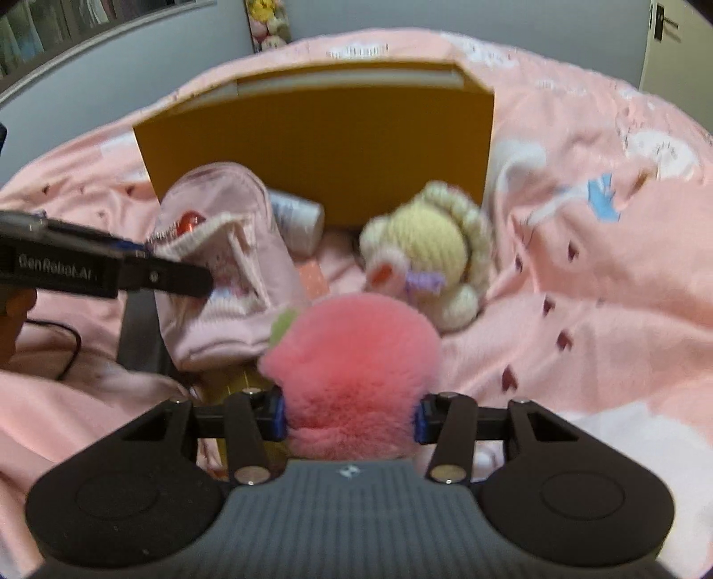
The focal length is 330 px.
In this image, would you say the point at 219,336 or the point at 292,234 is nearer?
the point at 219,336

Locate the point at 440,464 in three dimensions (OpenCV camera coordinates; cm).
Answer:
(1.8, 3.3, 6.0)

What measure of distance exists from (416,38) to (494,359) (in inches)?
37.19

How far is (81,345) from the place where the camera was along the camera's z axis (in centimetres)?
20.9

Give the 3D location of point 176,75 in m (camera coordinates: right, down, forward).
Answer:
(-0.960, -1.244, 1.345)

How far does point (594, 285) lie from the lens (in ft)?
0.635

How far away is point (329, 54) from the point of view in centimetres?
70.5

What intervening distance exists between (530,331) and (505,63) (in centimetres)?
91.5

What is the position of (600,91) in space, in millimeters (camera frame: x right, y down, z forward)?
(684, -574, 580)

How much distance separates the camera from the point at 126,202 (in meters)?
0.306

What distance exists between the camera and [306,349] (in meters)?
0.116

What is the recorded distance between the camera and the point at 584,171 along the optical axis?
275 millimetres

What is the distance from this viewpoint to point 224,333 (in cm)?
16.6

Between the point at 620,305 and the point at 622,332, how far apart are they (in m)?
0.058

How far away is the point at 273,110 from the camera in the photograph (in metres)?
0.206

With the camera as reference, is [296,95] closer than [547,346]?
No

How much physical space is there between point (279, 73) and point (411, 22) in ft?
6.253

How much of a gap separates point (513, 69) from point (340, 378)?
0.961 meters

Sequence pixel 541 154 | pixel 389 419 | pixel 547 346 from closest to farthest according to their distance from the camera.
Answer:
pixel 389 419 → pixel 547 346 → pixel 541 154

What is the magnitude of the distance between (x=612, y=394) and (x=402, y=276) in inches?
5.03

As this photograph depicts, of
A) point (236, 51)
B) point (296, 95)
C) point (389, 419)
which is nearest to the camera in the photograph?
point (389, 419)

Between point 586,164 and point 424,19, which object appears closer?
point 586,164

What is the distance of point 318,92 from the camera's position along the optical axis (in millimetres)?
192
